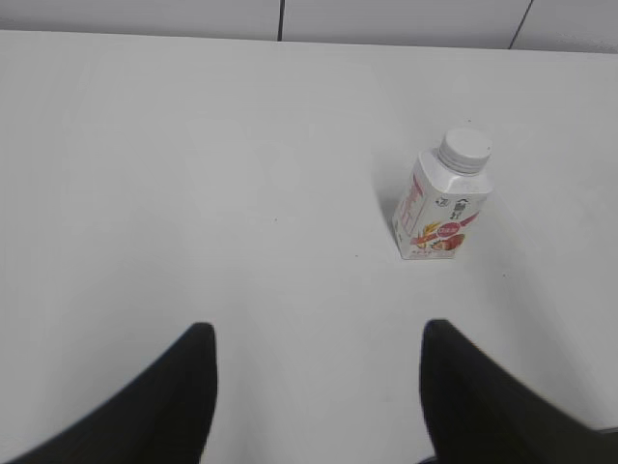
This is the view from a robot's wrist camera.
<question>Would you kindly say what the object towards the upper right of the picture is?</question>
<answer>It is a small white bottle with a white cap and a colourful printed label.</answer>
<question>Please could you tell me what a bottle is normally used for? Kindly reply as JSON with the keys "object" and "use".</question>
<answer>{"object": "bottle", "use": "holding and pouring liquids"}</answer>
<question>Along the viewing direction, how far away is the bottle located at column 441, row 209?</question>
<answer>41 cm</answer>
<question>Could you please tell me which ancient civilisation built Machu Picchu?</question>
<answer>Machu Picchu was built by the Inca civilisation.</answer>
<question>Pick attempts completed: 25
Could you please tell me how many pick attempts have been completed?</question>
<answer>25 pick attempts</answer>
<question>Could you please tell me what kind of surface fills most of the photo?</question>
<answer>A plain white tabletop</answer>
